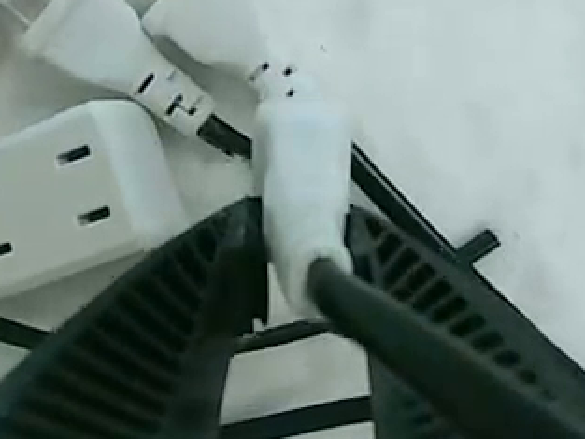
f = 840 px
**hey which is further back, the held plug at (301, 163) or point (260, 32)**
I'd go with point (260, 32).

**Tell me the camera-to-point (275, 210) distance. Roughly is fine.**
About 13 centimeters from the camera.

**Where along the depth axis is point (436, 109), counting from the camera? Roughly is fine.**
Somewhere near 17 centimeters.

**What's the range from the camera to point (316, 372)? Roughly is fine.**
About 17 centimeters from the camera.

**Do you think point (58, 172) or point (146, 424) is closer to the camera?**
The nearer one is point (146, 424).

